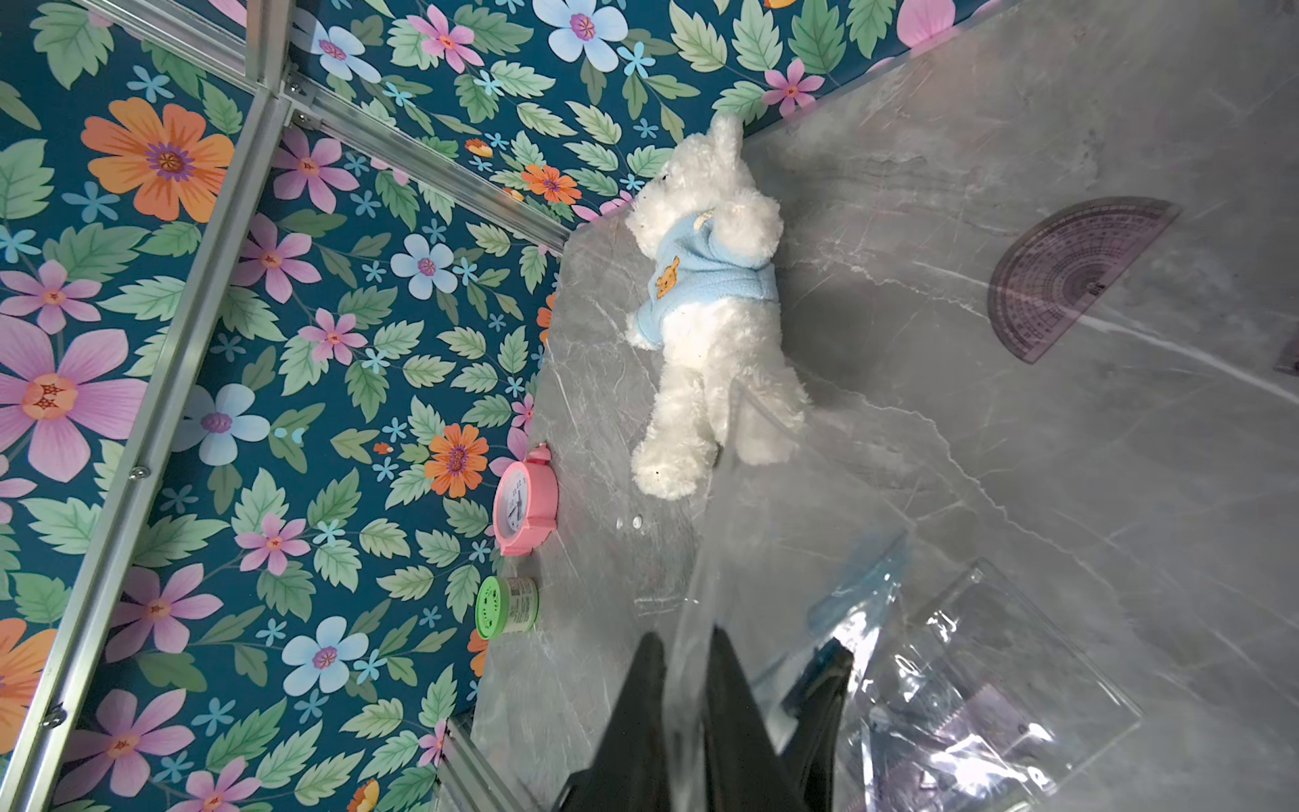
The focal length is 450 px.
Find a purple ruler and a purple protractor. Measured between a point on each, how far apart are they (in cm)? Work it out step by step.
Purple ruler: pixel (985, 730), depth ≈ 25.0 cm
Purple protractor: pixel (1075, 273), depth ≈ 26.6 cm
Gap in the image plane ≈ 24.7 cm
Depth gap = 26.6 - 25.0 = 1.6 cm
Total distance = √(gap in the image plane² + depth gap²) = √(24.7² + 1.6²) = 24.8 cm
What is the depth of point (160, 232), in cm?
49.1
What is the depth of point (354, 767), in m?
0.613
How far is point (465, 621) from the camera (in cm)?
71.4
